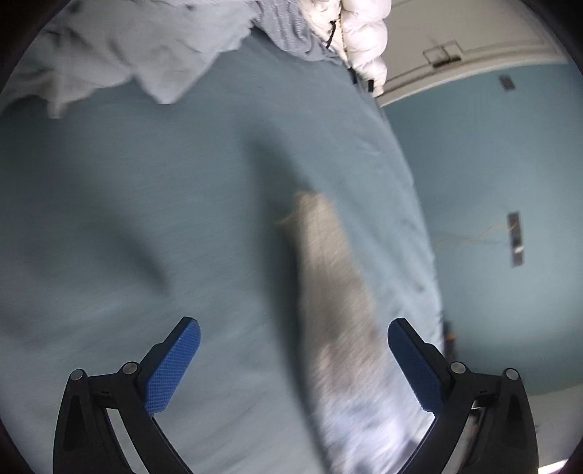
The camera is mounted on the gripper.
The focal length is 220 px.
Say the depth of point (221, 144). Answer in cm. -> Approximately 13.2 centimeters.
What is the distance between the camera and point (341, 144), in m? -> Approximately 0.250 meters.
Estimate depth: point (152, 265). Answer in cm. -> Approximately 9.5 centimeters.
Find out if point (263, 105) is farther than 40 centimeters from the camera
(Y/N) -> N.
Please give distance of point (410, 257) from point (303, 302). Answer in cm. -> Approximately 30.2 centimeters.
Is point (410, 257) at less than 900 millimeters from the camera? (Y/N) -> Y.
